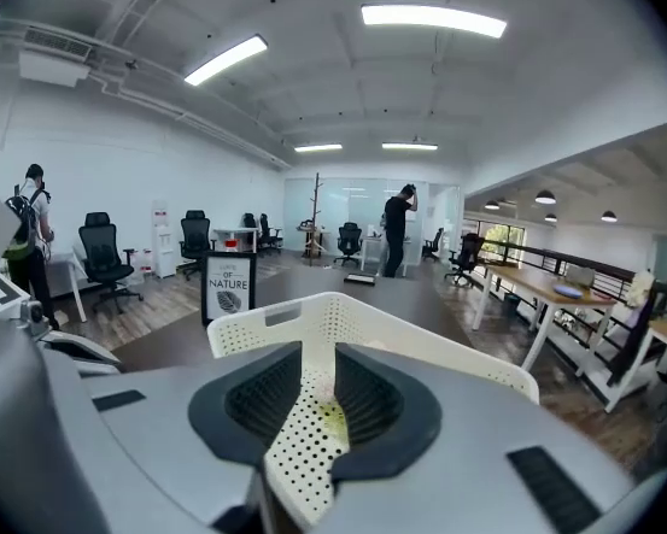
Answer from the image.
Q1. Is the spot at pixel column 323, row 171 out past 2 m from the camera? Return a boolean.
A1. true

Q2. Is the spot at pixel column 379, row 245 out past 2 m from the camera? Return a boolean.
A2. true

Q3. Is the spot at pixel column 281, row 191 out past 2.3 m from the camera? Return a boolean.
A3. true

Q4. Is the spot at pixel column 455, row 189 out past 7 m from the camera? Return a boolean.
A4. false

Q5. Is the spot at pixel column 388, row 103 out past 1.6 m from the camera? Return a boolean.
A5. true

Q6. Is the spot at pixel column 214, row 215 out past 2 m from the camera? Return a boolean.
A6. true

